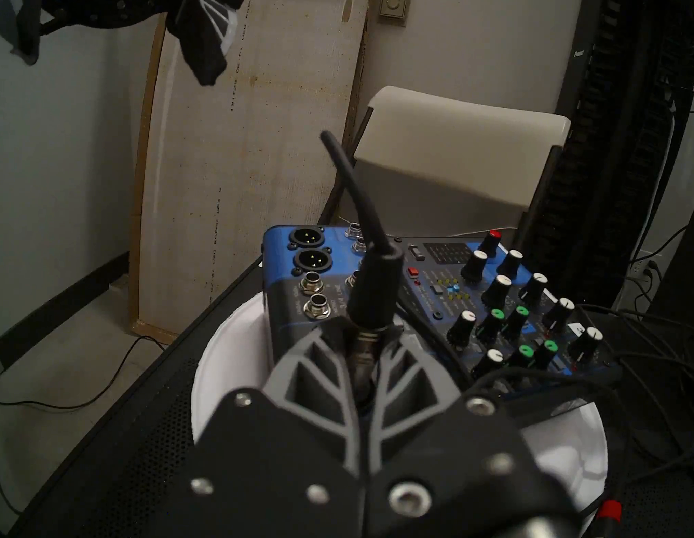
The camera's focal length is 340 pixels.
[request] Give an estimate of the distance between point (656, 399) and point (547, 14). I need it in mm.
[reply] The distance is about 1061 mm.
[request] Judging from the image, how far is point (257, 424) from point (125, 309)? I need it in mm.
[reply] The distance is about 1363 mm.
[request] Is point (127, 526) less than 200 mm out from the lens?
[reply] yes
[request] Work out how far point (428, 214) is from point (127, 526). I need it in mm.
[reply] About 1090 mm, straight-line.
[request] What depth does the camera see point (125, 309) at? I need it in mm.
[reply] Maybe 1172 mm.
